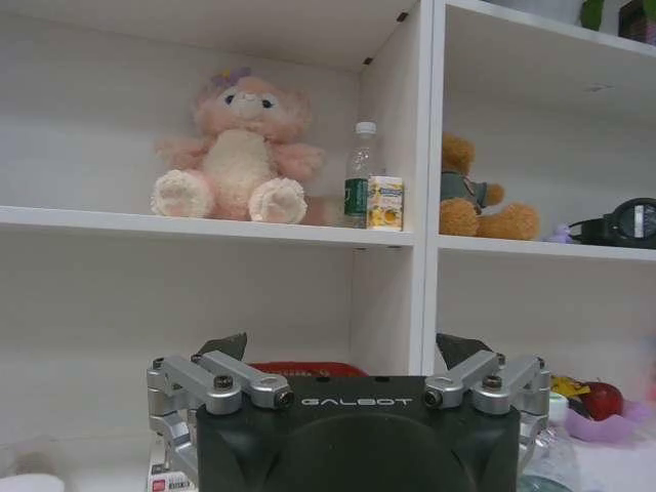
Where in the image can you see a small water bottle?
[359, 174]

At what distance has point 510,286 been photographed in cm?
86.2

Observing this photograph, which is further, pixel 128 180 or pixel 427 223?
pixel 128 180

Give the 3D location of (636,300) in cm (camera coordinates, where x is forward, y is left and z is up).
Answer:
(95.7, -75.6, -12.5)

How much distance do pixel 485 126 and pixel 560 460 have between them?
2.228 ft

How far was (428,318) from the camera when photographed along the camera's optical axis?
545mm

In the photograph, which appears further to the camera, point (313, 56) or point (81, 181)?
point (313, 56)

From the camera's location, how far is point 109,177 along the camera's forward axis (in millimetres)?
658

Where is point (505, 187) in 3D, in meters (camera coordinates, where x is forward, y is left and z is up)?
(0.870, -0.399, 0.136)

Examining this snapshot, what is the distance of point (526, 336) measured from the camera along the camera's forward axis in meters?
0.872

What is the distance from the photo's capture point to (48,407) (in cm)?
62.8

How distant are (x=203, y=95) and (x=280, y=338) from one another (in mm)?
436

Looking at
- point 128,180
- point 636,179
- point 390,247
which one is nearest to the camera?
point 390,247

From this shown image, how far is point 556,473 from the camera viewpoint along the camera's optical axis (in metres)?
0.377

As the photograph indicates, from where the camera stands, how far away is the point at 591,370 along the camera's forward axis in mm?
920

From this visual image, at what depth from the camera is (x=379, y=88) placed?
68.4 centimetres

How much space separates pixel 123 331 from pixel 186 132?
35.2 centimetres

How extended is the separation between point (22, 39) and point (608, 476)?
112.3 centimetres
